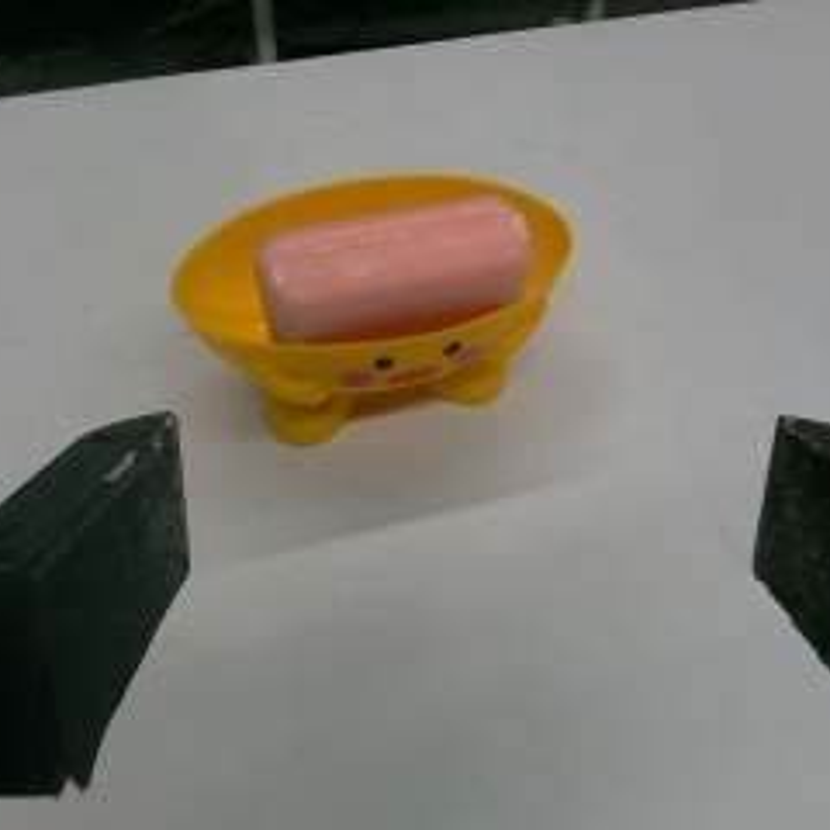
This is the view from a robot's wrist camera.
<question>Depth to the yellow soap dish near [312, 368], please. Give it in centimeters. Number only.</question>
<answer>21.5</answer>
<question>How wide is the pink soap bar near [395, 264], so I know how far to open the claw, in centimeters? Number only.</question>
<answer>3.3</answer>
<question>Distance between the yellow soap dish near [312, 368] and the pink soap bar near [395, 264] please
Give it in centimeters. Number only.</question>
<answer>3.8</answer>
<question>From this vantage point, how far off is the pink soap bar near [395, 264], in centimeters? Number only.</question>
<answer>20.2</answer>
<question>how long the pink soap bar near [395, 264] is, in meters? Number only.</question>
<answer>0.075</answer>
